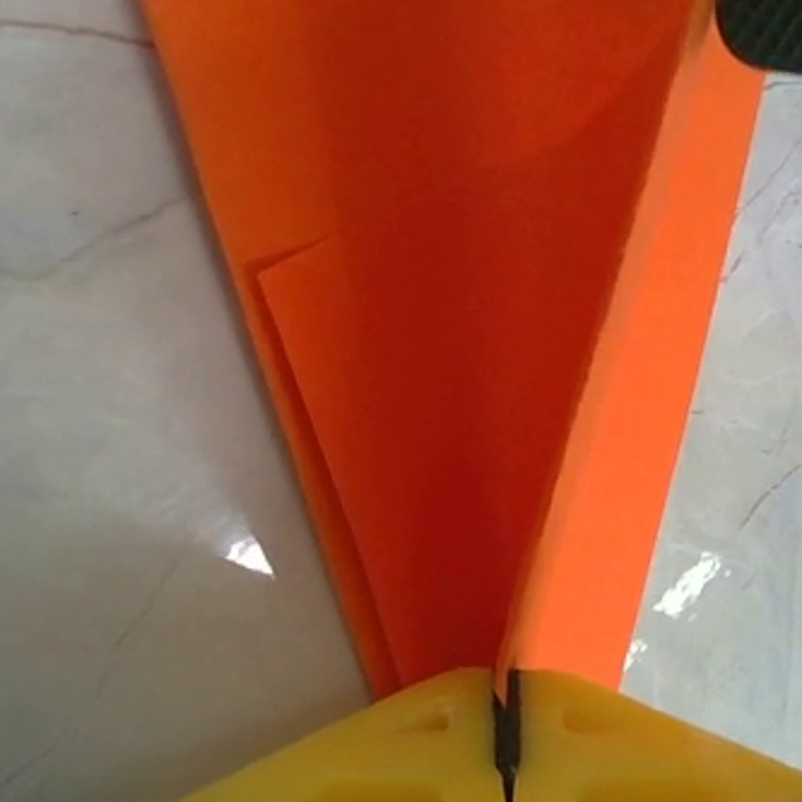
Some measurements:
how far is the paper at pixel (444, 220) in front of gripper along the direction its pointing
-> 12 mm.
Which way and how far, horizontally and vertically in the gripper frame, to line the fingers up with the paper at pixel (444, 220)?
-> Left by 6 mm / up by 48 mm.
